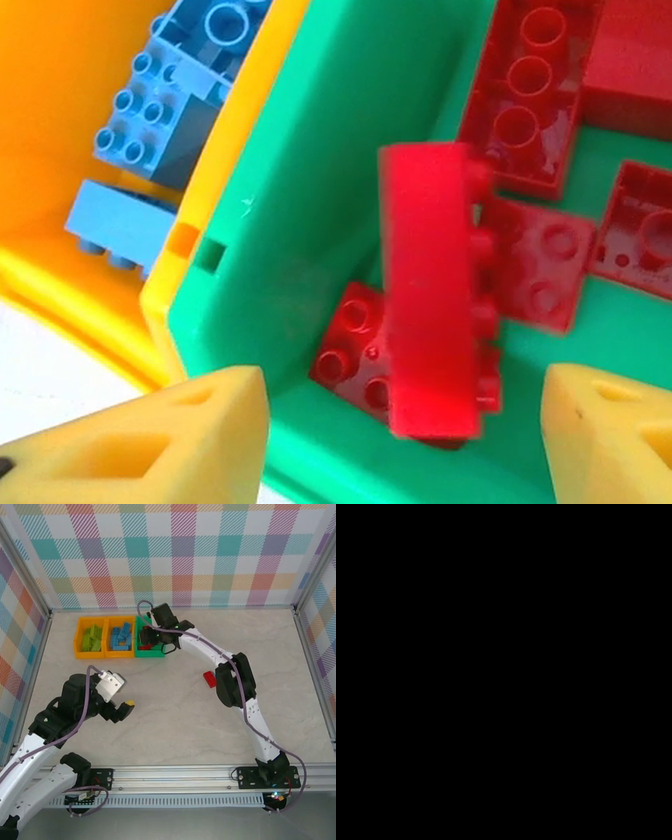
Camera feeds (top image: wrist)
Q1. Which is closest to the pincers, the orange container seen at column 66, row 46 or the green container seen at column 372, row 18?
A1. The green container.

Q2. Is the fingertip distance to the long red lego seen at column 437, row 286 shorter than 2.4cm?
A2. No.

